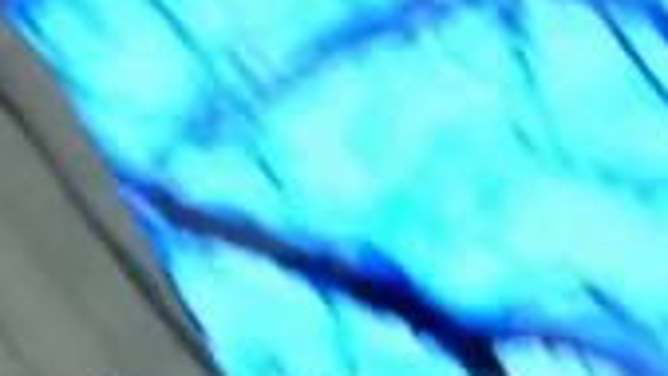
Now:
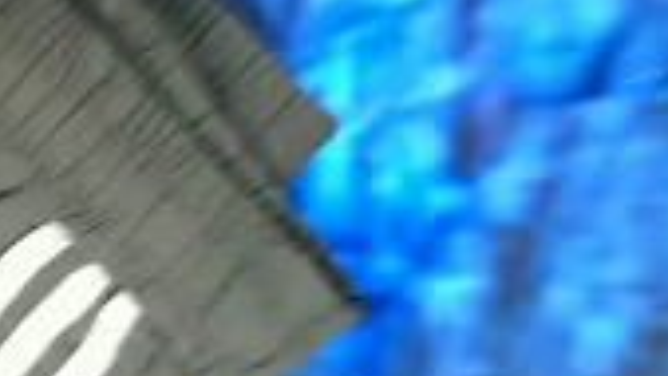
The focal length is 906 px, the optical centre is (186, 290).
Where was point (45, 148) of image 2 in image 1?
out of view
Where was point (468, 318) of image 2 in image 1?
out of view
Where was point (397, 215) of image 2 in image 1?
out of view
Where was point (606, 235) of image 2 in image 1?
out of view
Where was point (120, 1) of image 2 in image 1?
out of view
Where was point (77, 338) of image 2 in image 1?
out of view
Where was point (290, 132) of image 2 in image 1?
out of view
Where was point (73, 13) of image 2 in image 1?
out of view
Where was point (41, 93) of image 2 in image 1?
out of view
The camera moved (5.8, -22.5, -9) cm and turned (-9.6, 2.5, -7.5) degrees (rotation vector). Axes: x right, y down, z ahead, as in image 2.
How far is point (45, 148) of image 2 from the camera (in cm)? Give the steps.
In image 1: out of view, so can't triangulate
Depth ≈ 29.6 cm
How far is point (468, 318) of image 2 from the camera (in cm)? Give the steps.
In image 1: out of view, so can't triangulate
Depth ≈ 30.7 cm
